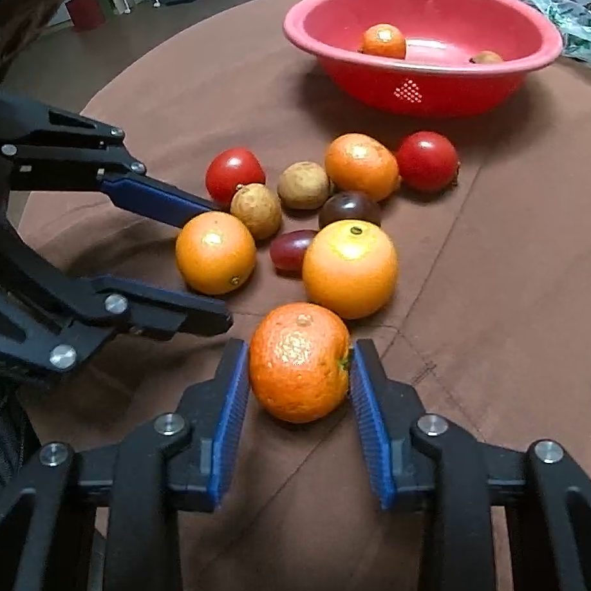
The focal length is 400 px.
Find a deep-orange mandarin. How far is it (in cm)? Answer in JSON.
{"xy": [300, 362], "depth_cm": 11.3}
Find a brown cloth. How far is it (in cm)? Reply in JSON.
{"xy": [587, 255], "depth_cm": 15.8}
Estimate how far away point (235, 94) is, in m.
0.294
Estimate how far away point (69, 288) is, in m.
0.111
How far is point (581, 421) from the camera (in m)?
0.115
